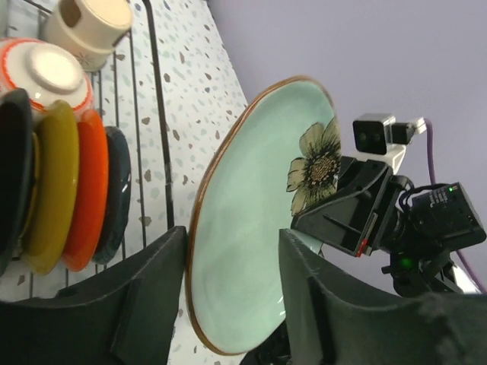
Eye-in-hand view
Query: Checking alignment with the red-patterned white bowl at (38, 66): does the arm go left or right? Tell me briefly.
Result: Looks like left.
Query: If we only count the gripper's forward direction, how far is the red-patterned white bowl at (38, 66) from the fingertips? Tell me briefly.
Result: 7.3 in or so.
